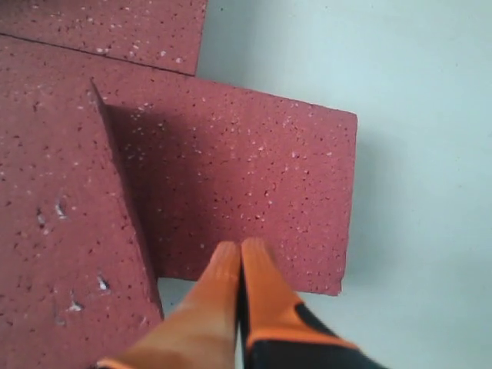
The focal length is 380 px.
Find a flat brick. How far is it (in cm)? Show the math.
Position in the image: (254, 177)
Edge pixels: (162, 275), (202, 81)
Span in the image = sqrt((202 - 162)**2 + (275 - 81)**2) = 198 px
Actual span ~ 11.6 cm
Distance = focal length * actual span / span in the image = 380 * 11.6 / 198 = 22.3 cm
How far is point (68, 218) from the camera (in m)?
0.16
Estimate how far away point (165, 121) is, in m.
0.22
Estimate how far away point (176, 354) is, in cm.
6.2
